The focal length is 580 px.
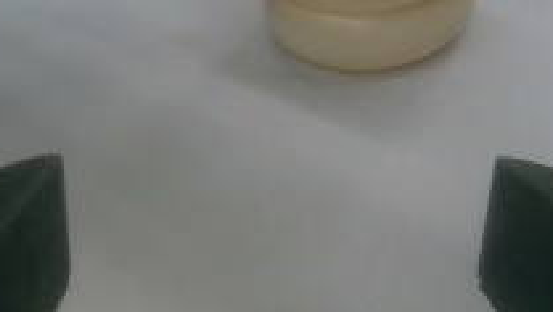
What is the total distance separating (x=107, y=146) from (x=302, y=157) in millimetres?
91

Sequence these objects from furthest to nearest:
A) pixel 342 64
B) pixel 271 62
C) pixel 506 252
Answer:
pixel 271 62 → pixel 342 64 → pixel 506 252

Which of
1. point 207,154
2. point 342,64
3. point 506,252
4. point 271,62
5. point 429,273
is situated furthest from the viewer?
point 271,62

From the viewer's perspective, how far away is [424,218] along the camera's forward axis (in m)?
0.221

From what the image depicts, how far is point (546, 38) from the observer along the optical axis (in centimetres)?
28.8

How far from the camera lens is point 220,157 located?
0.252m

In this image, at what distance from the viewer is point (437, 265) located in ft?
0.680

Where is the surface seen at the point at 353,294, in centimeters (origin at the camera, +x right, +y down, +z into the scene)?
(2.6, 4.8, 20.2)

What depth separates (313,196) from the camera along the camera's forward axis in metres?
0.233

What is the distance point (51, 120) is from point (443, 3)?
193mm

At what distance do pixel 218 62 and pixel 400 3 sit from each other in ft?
0.319

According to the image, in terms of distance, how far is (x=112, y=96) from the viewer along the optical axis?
28.8 cm

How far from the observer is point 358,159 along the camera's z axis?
0.244 meters

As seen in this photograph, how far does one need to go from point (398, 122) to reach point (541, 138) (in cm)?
5.6

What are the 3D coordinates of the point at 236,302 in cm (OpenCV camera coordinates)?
(-1.4, 5.2, 20.3)

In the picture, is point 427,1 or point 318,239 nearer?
point 318,239

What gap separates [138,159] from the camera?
25.5 cm

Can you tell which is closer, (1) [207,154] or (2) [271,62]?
(1) [207,154]

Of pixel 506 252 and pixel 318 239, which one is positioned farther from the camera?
pixel 318 239

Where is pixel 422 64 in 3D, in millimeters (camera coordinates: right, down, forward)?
(69, -44, 283)

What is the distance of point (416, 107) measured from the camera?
0.263 m

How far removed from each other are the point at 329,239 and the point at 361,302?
0.028 metres

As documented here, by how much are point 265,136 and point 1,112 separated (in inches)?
5.59
